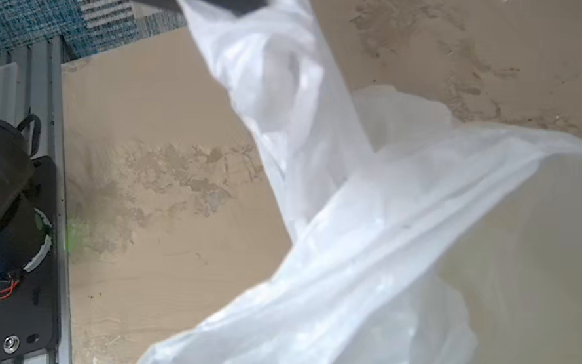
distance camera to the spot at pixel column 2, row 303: 35.5 centimetres
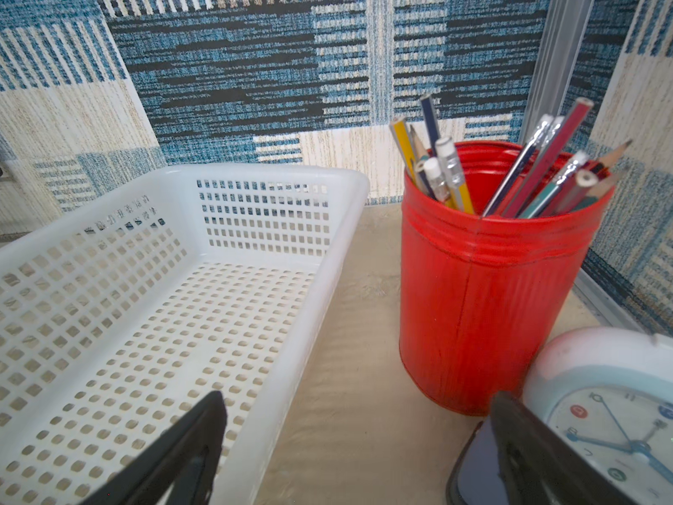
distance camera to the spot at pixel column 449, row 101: 40.8 centimetres
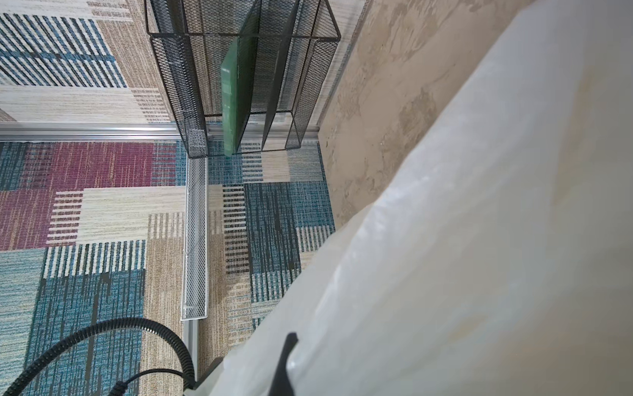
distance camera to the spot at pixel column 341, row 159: 66.8 centimetres
